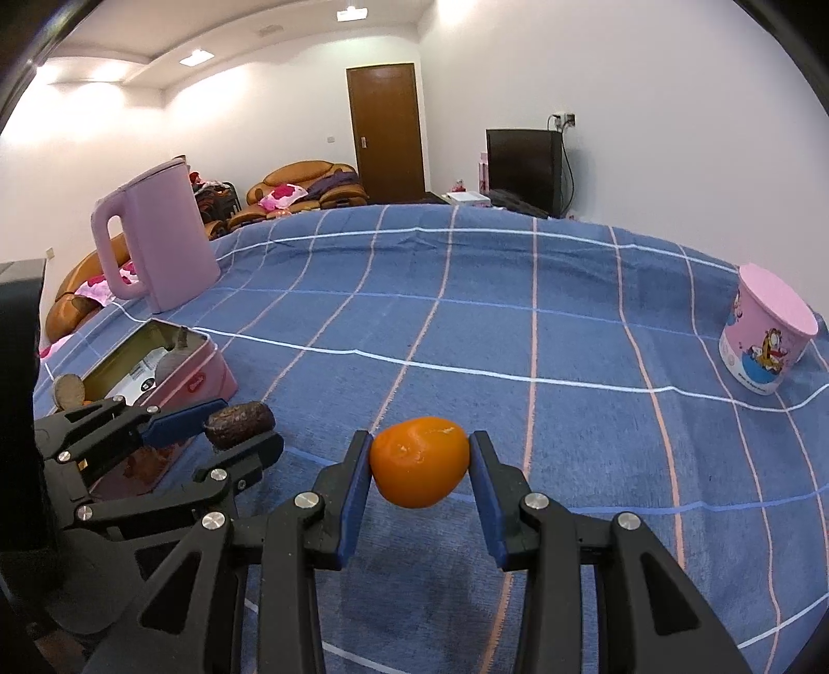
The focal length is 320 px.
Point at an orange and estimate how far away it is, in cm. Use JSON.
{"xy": [418, 459], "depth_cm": 10.2}
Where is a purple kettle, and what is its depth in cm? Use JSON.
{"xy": [168, 244], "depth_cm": 33.0}
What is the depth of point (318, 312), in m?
0.297
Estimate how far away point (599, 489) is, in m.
0.133
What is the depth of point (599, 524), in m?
0.067
